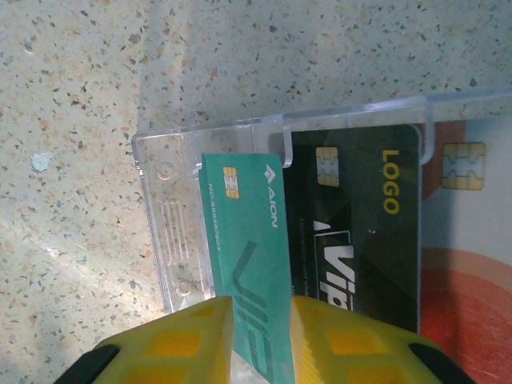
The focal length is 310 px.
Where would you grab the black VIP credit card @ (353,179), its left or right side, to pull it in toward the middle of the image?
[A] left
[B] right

A

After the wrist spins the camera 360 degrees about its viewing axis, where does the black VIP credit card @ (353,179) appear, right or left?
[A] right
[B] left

A

